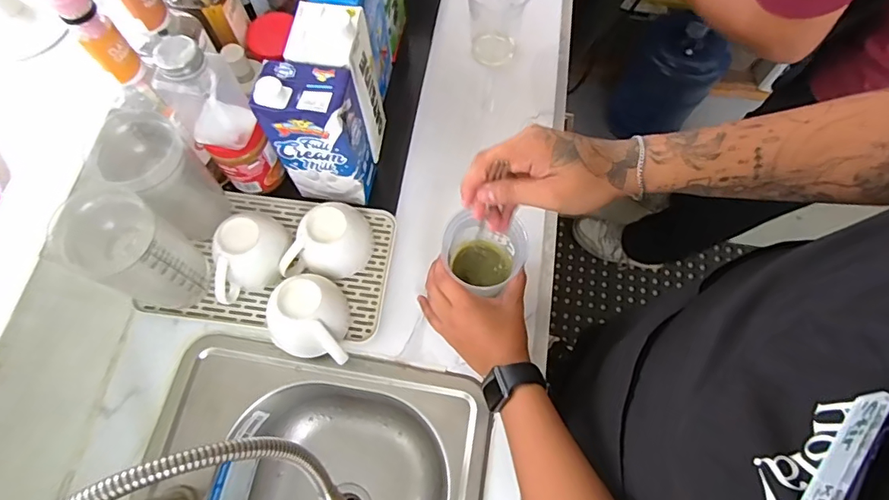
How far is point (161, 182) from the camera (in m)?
0.522
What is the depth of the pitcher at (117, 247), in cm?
53.3
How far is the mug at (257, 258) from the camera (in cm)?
59.8
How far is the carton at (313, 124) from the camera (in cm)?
57.1
